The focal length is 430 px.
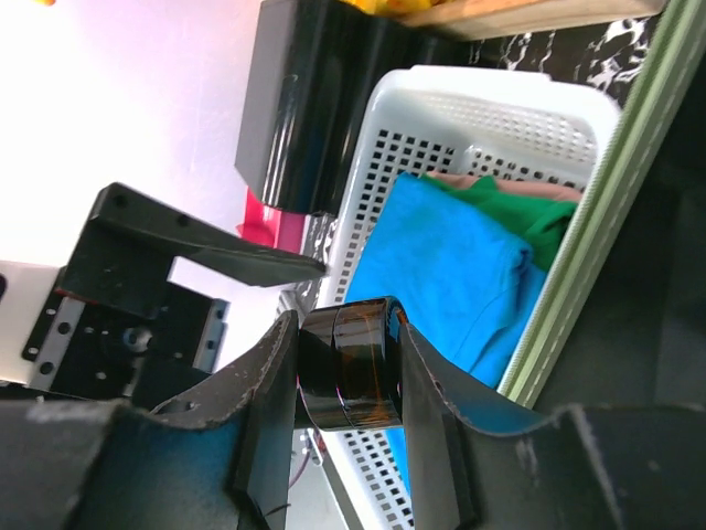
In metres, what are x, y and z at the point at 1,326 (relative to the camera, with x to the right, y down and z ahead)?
(-0.172, 0.027, 0.206)

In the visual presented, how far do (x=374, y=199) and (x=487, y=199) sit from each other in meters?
0.133

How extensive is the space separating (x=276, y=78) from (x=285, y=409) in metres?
0.386

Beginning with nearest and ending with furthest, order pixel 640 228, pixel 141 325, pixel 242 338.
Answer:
pixel 640 228 → pixel 141 325 → pixel 242 338

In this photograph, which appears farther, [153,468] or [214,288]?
[214,288]

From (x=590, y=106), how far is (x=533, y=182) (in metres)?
0.128

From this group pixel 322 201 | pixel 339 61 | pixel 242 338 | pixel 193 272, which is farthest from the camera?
pixel 242 338

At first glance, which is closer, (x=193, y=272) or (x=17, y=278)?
(x=17, y=278)

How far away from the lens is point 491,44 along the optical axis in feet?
1.341

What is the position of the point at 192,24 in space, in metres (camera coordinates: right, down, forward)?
(-0.253, -0.375, 0.656)

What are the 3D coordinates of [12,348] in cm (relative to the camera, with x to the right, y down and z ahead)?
(-16.6, 3.8, 20.5)

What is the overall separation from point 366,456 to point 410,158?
11.27 inches

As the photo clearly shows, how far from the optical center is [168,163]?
730mm

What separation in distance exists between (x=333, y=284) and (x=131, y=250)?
0.247m

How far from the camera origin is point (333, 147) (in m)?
0.416

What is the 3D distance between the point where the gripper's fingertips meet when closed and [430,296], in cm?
17.1

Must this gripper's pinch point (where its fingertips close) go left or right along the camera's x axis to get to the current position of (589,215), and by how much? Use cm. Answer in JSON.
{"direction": "right", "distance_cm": 10.3}

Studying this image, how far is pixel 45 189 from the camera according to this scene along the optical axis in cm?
67.8

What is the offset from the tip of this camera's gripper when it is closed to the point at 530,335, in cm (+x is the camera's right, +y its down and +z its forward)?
(8.5, 1.2, 5.8)

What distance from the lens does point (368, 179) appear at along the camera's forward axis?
0.420 m

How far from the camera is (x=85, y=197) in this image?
27.72 inches

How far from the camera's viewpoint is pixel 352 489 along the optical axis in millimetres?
381

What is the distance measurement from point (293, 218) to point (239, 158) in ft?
0.433

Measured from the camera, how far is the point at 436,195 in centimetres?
33.8

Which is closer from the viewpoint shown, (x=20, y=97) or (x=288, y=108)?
(x=288, y=108)

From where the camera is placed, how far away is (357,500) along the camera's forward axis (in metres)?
0.372

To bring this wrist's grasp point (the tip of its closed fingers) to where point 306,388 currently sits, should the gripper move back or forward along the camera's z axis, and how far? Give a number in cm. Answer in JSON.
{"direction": "back", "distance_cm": 6.5}
